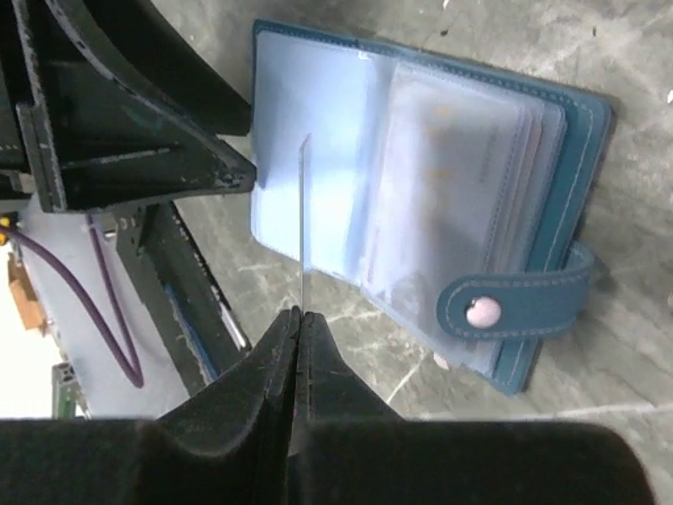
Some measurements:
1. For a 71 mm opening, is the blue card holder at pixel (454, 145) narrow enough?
No
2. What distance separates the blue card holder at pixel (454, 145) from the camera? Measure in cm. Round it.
Roughly 18 cm
